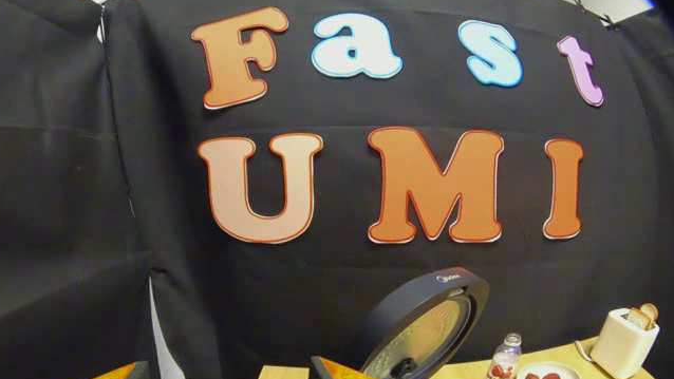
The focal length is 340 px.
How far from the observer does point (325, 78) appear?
32.77 inches

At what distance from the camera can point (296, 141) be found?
0.830m

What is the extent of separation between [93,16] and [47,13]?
0.254 metres

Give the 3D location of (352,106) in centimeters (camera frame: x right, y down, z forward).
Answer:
(4.9, -23.5, 83.1)

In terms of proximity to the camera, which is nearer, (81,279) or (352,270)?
(81,279)

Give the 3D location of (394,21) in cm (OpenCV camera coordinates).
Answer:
(20.1, -51.9, 83.0)

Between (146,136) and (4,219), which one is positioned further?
(146,136)

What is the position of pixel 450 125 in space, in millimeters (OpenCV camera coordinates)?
(304, -187, 830)

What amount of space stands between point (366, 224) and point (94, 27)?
3.462 ft

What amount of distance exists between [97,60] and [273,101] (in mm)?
565

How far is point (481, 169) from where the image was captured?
32.50 inches

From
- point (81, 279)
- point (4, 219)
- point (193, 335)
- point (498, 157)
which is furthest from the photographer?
point (193, 335)

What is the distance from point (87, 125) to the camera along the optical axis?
0.677 meters

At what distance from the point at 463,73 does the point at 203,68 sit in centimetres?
71.0

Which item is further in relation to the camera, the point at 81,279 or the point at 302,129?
the point at 302,129

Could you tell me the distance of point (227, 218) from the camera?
85.9cm

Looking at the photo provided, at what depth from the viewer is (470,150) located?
82.5cm

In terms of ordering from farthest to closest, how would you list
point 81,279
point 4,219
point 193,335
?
point 193,335 → point 81,279 → point 4,219

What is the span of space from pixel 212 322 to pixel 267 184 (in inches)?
22.36

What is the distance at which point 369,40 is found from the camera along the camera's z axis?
831 millimetres

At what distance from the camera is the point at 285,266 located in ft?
2.831

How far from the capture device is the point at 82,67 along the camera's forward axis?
68.4 centimetres

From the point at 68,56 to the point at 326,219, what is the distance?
0.849 metres
